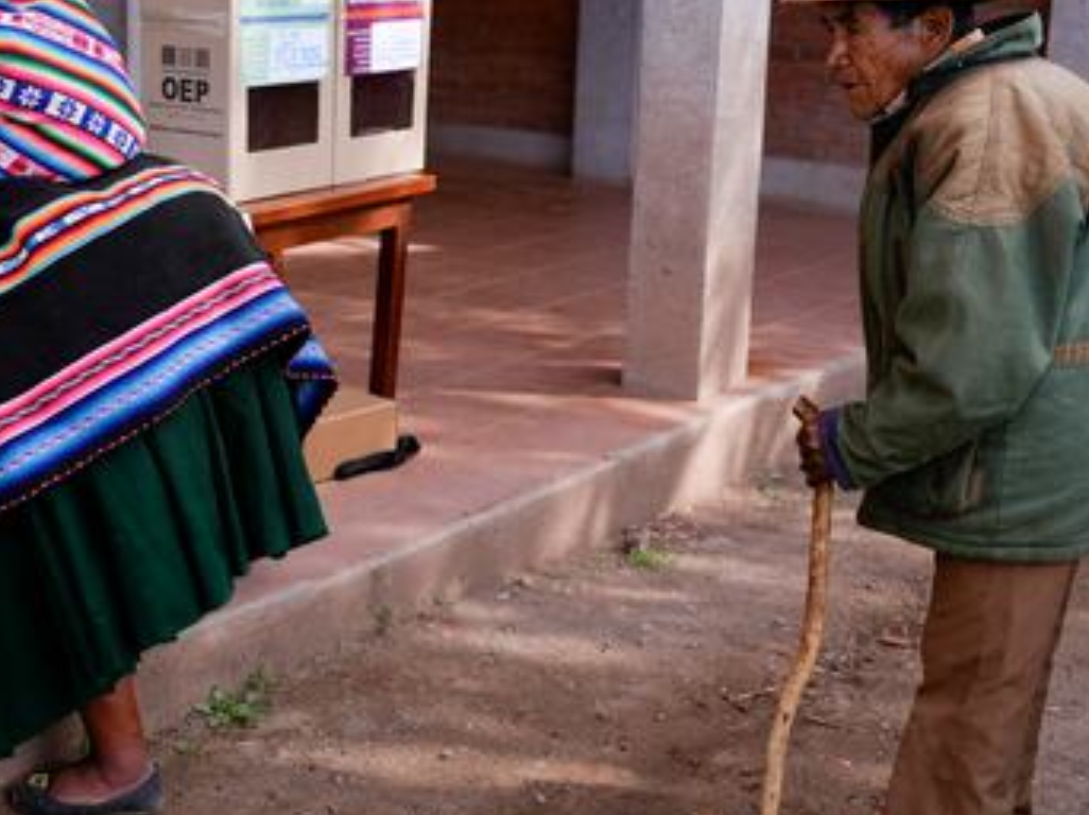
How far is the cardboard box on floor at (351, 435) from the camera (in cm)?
513.7
